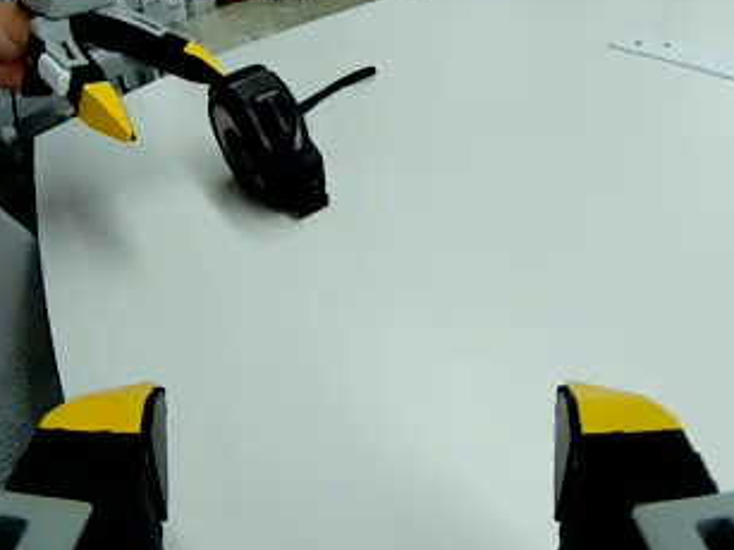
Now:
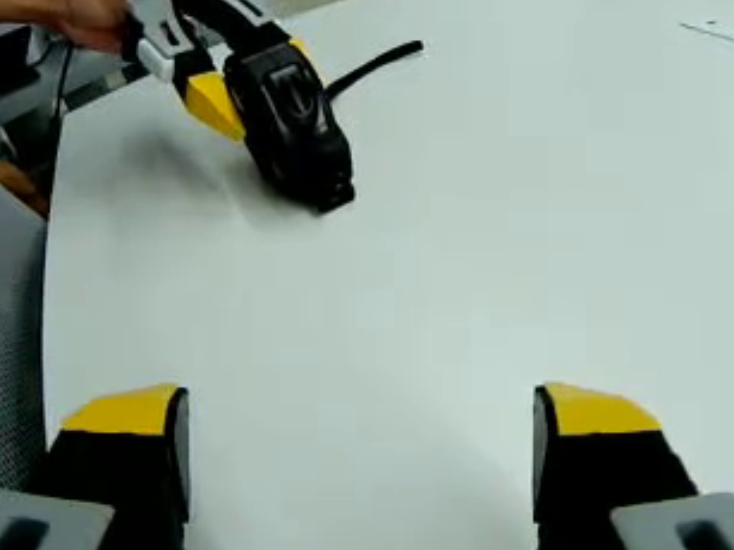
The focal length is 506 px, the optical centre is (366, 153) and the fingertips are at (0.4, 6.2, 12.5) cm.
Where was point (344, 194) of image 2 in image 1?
[320, 200]
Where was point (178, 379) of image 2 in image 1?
[157, 379]
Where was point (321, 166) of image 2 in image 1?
[299, 176]
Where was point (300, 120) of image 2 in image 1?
[281, 137]
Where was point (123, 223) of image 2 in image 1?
[112, 236]
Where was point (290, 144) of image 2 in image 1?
[272, 158]
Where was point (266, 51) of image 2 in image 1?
[248, 77]
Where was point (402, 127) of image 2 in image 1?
[367, 144]
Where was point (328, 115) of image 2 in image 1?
[304, 132]
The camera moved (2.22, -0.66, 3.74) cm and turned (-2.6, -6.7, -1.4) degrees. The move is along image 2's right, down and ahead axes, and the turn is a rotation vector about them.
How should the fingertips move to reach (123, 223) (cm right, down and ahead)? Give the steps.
In image 1: (112, 236)
Lens distortion: large, but it mostly cancels out here
Corrected for the turn = (112, 236) rotated by (2.6, 6.7, 1.4) degrees = (182, 204)
Shift in x = 182 - 123 = 59 px
Pixels from centre = 182 - 366 = -184 px
Depth = (focal length × move right - pixels from centre × move ahead) / shift = (506 × 2.22 - (-184) × 3.74) / 59 = (1123.32 - (-688.16)) / 59 = 1811.48 / 59 = 30.7 cm
Right of the camera ≈ -16.2 cm
Down from the camera ≈ 4.7 cm
Offset = (right, down, depth) - fingertips = (-16.2, 4.7, 30.7) - (0.4, 6.2, 12.5) = (-16.6, -1.5, 18.2) cm
Between the fingers? no
